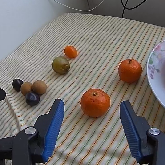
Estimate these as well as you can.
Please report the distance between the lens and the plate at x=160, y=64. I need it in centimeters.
20.9 cm

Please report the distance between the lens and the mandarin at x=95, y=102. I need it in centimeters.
17.7 cm

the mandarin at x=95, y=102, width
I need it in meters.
0.039 m

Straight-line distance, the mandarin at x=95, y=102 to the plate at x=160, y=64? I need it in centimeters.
11.8 cm

